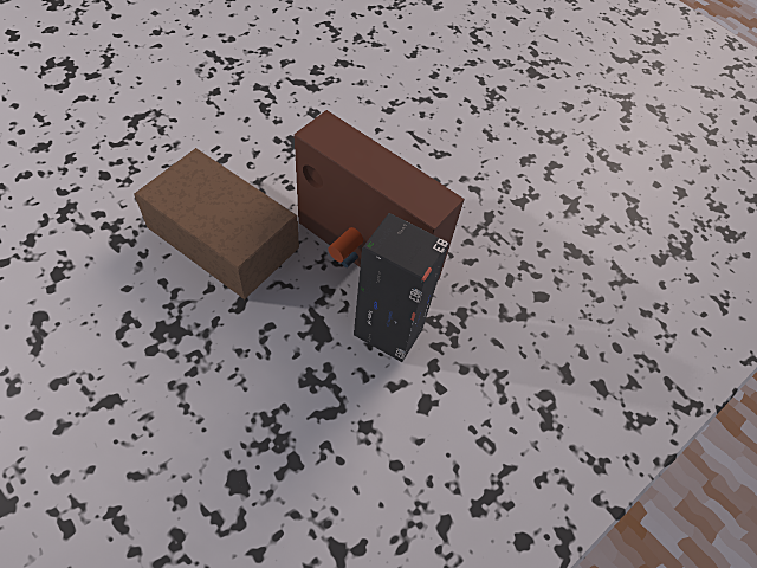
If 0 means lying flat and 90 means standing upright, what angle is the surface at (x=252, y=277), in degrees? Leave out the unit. 90
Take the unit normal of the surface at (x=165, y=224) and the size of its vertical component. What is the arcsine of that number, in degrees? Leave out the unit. 1
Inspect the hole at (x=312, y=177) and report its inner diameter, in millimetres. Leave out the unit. 16
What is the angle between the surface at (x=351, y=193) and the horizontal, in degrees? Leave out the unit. 90
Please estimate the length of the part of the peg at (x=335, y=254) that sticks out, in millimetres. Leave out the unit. 19
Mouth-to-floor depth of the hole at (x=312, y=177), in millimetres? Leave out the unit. 4
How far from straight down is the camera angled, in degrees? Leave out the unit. 33
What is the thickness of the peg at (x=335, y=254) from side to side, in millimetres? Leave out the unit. 12
